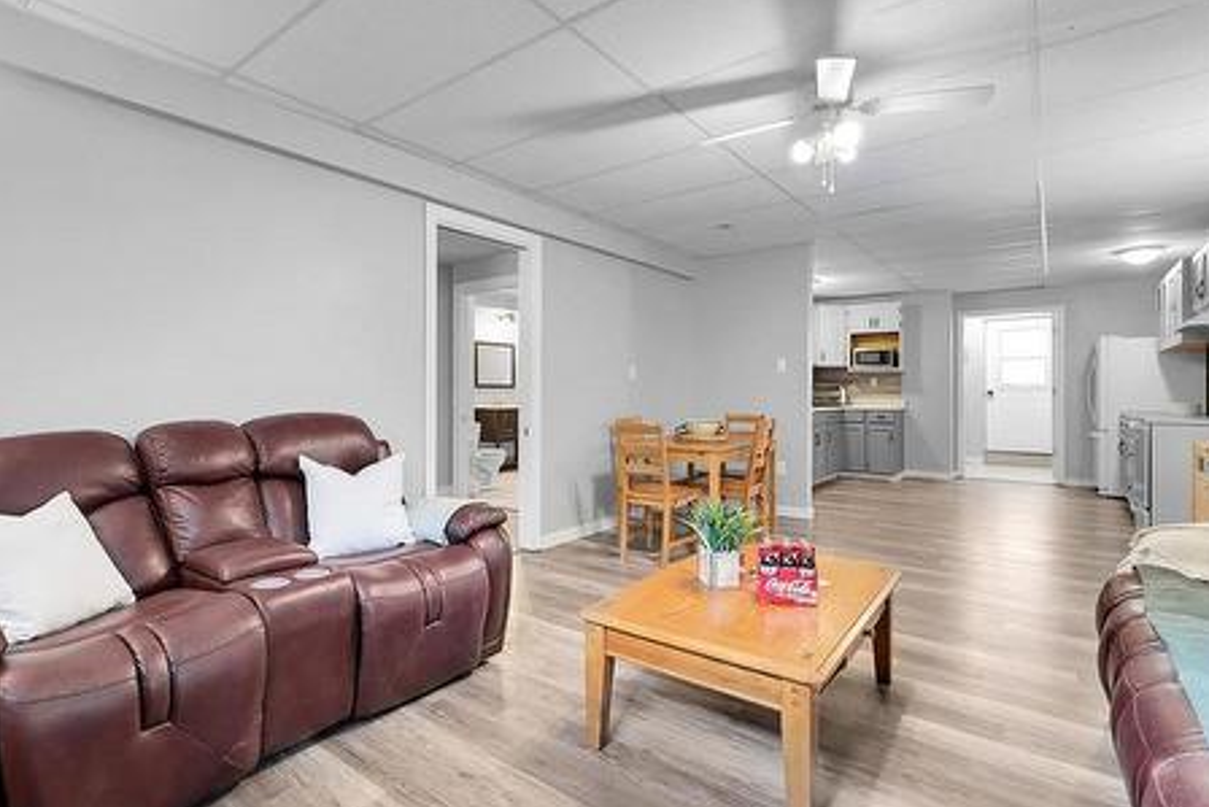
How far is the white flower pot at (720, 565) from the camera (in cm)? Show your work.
Endpoints: (698, 568), (742, 568)
Actual size ≈ 15.1 cm
Size in pixels = 742 - 698 = 44 px
Focal length ≈ 620 px
Depth = focal length × actual size / size in pixels = 620 × 15.1 / 44 = 212.8 cm
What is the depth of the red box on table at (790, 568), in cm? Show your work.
Endpoints: (786, 539), (786, 605)
Actual size ≈ 21.4 cm
Size in pixels = 605 - 539 = 66 px
Depth = focal length × actual size / size in pixels = 620 × 21.4 / 66 = 201.0 cm
